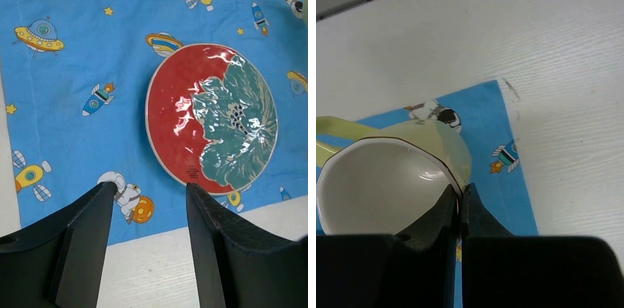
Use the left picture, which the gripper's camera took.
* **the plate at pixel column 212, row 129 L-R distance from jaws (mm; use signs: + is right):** 84
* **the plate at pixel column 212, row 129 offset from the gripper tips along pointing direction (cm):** 20.6
